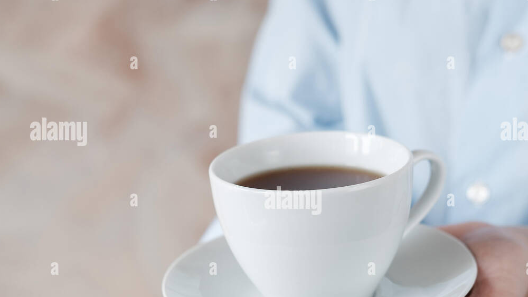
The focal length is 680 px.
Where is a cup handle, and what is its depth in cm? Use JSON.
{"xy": [430, 189], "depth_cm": 36.5}
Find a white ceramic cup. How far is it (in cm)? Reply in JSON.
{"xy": [322, 220], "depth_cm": 30.1}
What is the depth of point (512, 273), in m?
0.35
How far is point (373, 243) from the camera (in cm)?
31.8
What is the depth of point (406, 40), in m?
0.44
